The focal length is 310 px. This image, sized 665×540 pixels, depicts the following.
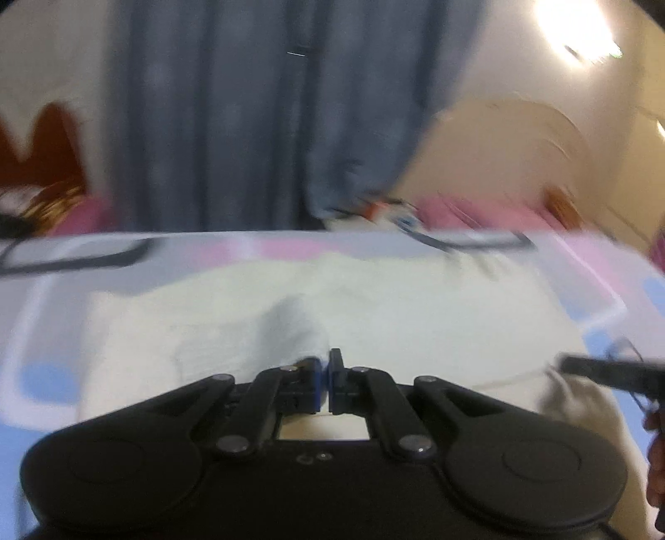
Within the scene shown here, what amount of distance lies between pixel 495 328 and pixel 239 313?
0.819ft

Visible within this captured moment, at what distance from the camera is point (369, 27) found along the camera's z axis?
2.520ft

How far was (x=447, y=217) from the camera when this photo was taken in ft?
3.994

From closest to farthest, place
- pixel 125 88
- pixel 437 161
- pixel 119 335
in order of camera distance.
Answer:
pixel 119 335 < pixel 125 88 < pixel 437 161

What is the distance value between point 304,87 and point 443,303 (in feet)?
3.079

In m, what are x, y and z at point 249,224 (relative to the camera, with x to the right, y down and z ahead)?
(-0.304, -0.242, 1.186)

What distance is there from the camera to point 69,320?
21.0cm

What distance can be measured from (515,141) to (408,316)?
4.784 feet

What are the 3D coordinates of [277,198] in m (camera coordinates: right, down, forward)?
(-0.187, -0.333, 1.142)

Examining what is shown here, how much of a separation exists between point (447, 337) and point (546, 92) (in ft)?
5.462

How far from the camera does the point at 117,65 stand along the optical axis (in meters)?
0.639

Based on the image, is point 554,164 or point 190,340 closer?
point 190,340

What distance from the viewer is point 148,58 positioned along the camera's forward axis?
65.2 centimetres

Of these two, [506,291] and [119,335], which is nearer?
[119,335]

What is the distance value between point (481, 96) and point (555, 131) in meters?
0.586

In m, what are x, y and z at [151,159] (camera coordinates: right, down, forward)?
(-0.605, -0.434, 0.873)

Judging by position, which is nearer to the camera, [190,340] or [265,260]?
[190,340]

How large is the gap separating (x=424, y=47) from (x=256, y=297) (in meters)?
1.143

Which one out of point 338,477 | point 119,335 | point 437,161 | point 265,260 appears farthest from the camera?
point 437,161

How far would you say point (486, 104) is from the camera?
1059 mm

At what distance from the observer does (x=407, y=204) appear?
1.285m

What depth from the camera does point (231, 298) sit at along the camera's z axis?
10.62 inches

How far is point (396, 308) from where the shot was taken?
11.27 inches
